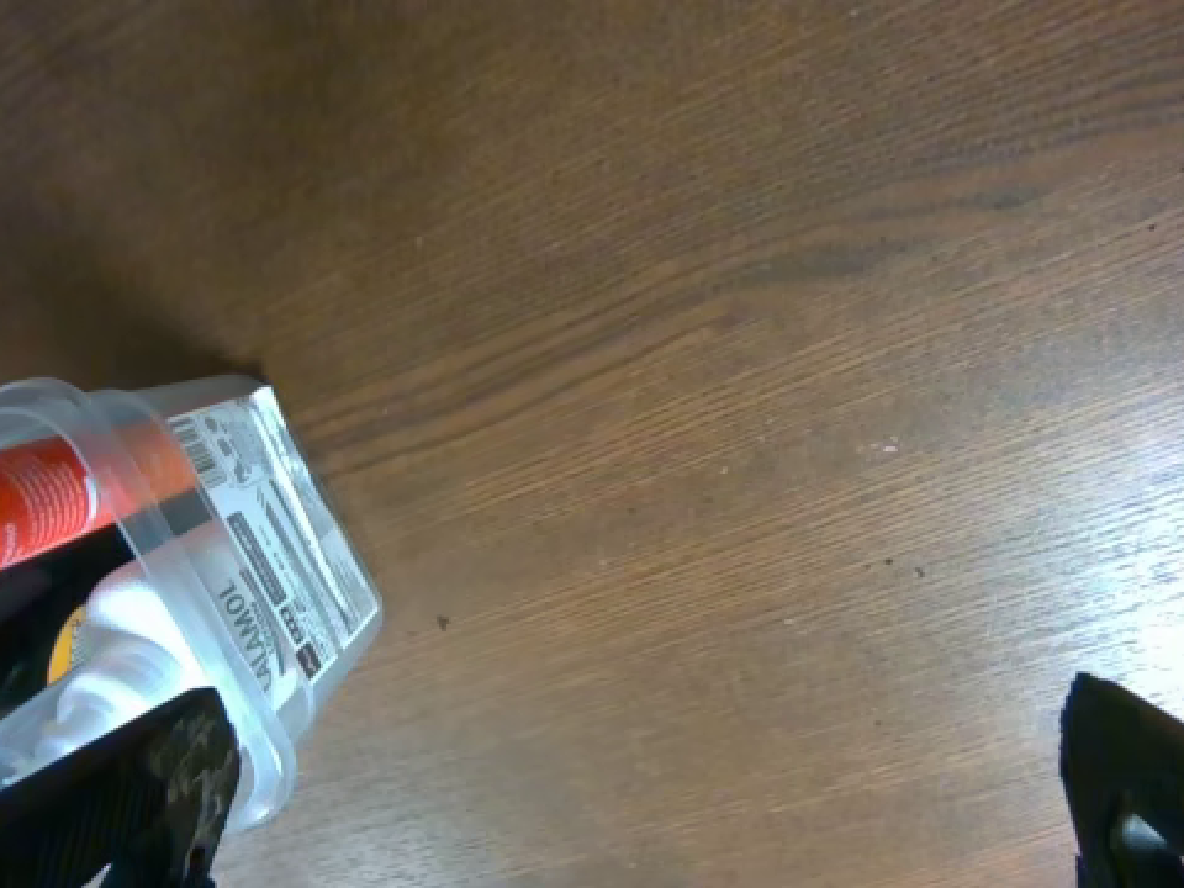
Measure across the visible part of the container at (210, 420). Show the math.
Real size: about 12.8 cm
Edges: (11, 385), (335, 688)
Size in the image = sqrt((335 - 11)^2 + (688 - 385)^2) = 444 px
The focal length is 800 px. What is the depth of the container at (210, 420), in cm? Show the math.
Depth = focal length * real size / size in the image = 800 * 12.8 / 444 = 23.1 cm
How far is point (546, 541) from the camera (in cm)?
29.5
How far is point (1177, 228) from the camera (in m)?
0.243
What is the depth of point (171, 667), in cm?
20.7
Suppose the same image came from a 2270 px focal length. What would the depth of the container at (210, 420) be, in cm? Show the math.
Depth = focal length * real size / size in the image = 2270 * 12.8 / 444 = 65.4 cm
